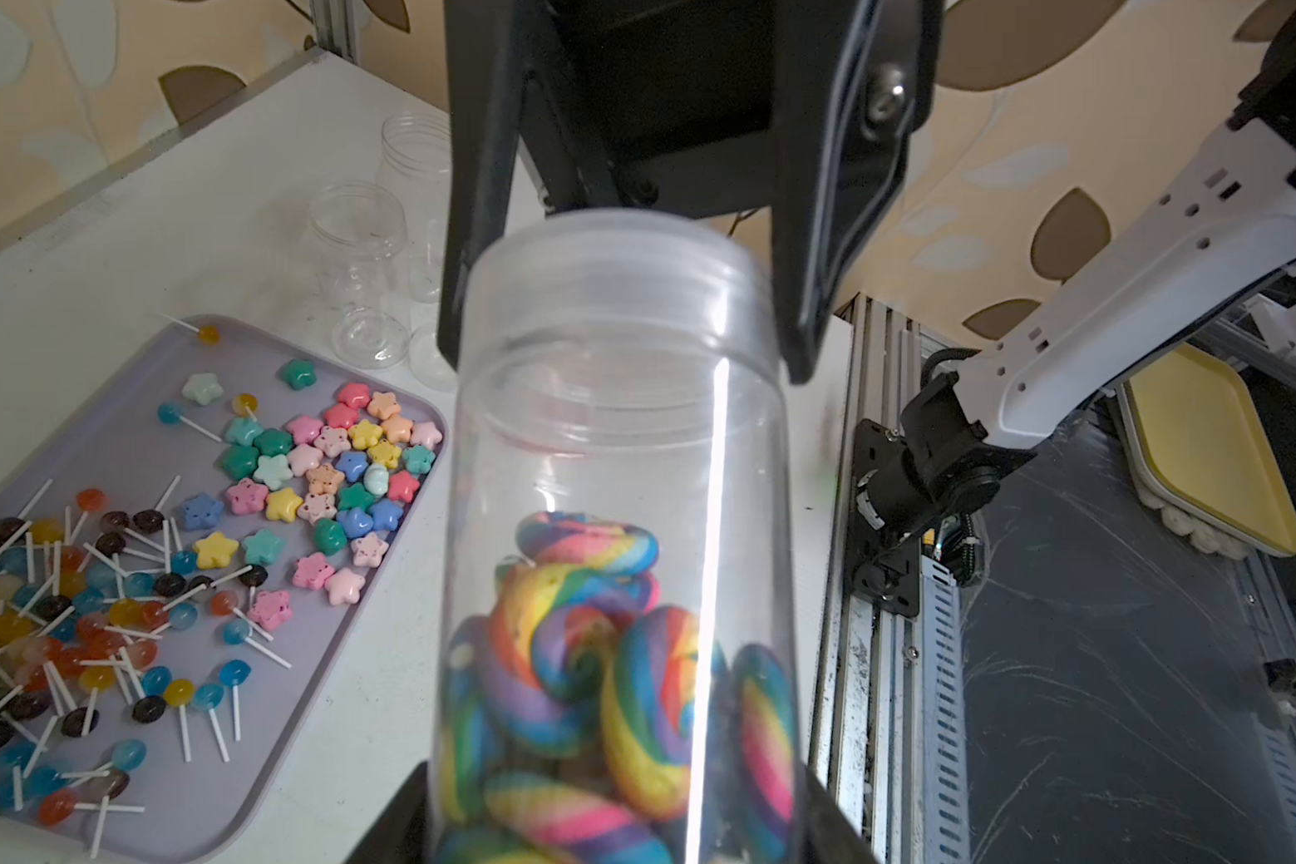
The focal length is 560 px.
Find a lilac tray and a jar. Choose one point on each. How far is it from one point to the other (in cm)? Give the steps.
Lilac tray: at (113, 451), depth ≈ 37.0 cm
Jar: at (618, 812), depth ≈ 6.7 cm
Gap in the image plane ≈ 33.7 cm
Depth gap = 37.0 - 6.7 = 30.3 cm
Distance = √(gap in the image plane² + depth gap²) = √(33.7² + 30.3²) = 45.3 cm
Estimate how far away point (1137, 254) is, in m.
0.33
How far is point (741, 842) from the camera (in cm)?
7.1
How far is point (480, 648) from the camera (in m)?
0.07
